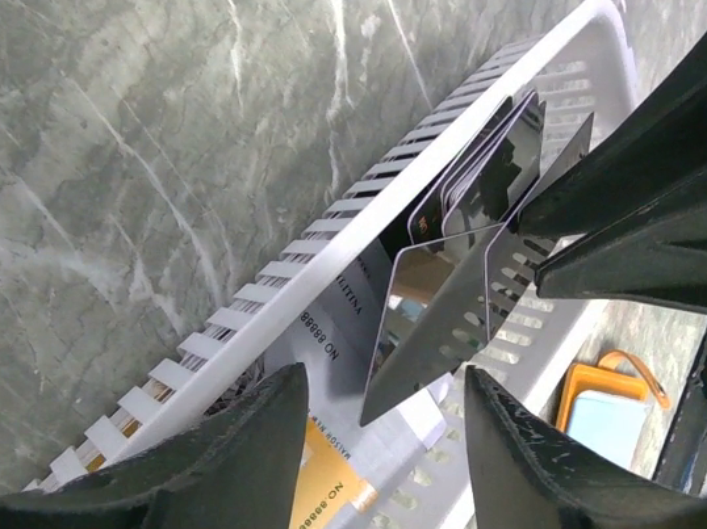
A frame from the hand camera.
What distance along the pointing axis separates the jaws from the white basket at 573,63? No need to be exact. Answer: 13 centimetres.
Left or right: where is the white basket at 573,63 relative to the jaws? Answer: Right.
